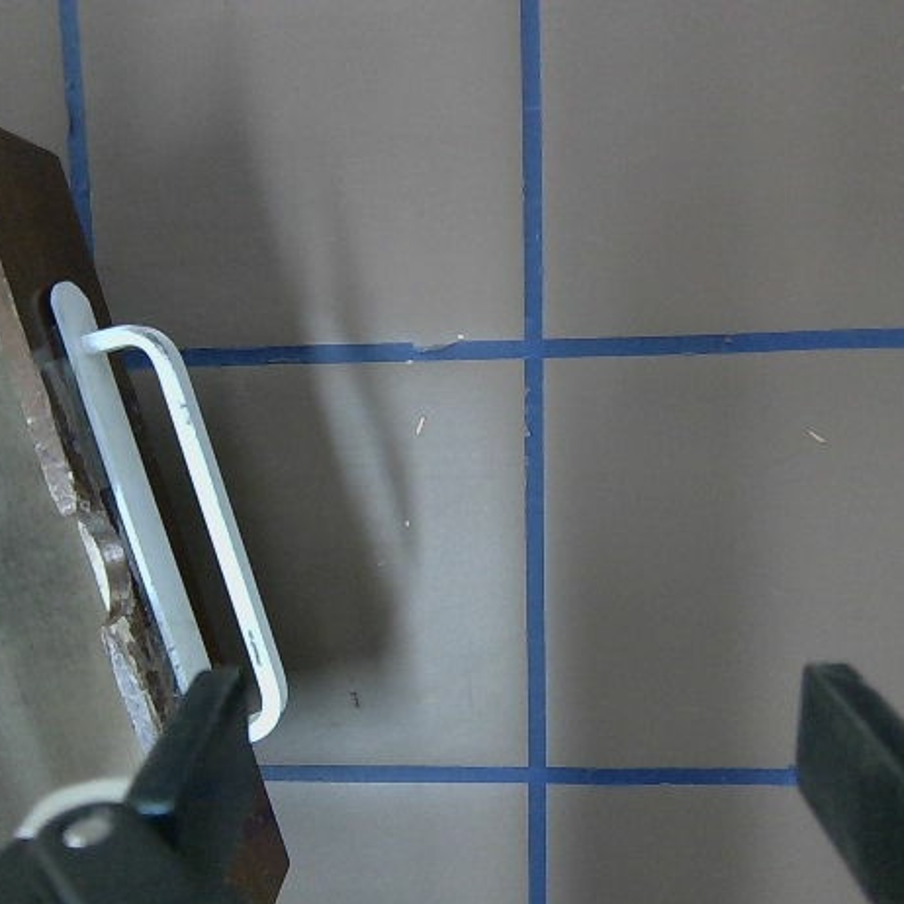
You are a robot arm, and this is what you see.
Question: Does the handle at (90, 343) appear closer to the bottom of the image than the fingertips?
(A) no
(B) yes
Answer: A

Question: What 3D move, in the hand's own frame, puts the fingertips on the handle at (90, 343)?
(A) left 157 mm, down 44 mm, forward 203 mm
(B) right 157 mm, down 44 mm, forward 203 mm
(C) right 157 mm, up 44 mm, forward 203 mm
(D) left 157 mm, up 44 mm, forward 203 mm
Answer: D

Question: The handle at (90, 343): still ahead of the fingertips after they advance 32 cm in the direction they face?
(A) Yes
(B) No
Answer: B

